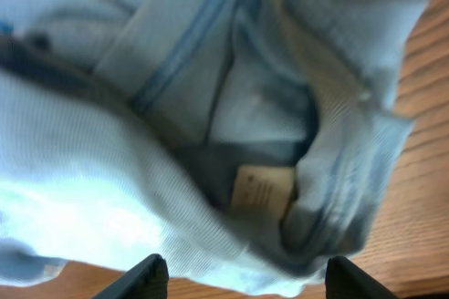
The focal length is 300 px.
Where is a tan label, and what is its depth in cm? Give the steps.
Location: (265, 182)
Edges: (234, 184), (292, 195)
Span in the image = sqrt((292 - 234)^2 + (195 - 184)^2) = 59 px
Physical span ≈ 3.1 cm
Depth = focal length * physical span / span in the image = 300 * 3.1 / 59 = 15.8 cm
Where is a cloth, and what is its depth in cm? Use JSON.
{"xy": [127, 96], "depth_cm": 14.0}
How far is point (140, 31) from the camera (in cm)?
12.6
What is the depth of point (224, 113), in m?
0.142
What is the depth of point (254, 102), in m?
0.136
